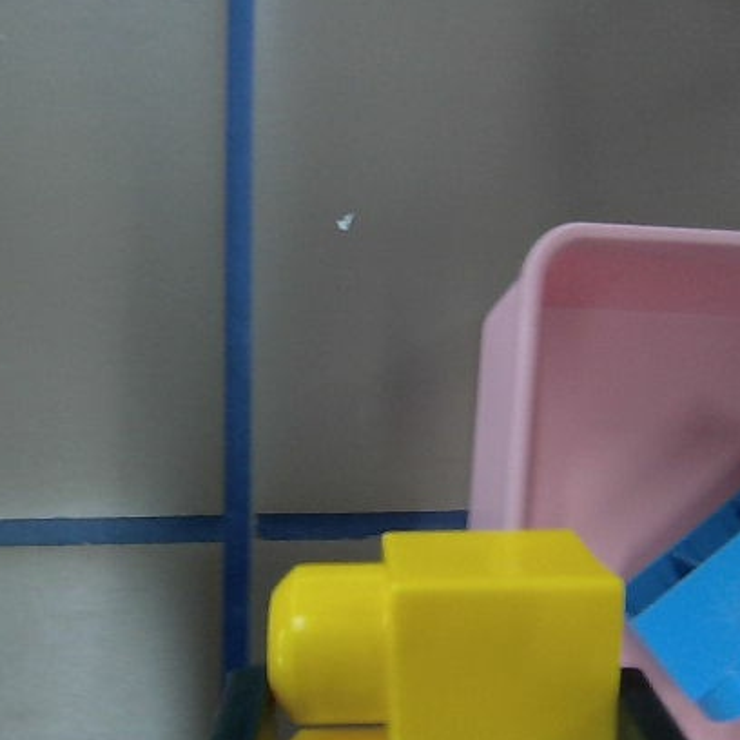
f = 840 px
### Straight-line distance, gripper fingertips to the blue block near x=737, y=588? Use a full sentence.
The separation between the fingertips and the blue block near x=737, y=588 measures 0.174m.

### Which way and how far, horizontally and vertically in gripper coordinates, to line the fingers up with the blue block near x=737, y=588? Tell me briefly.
Shift 0.111m right and 0.023m down.

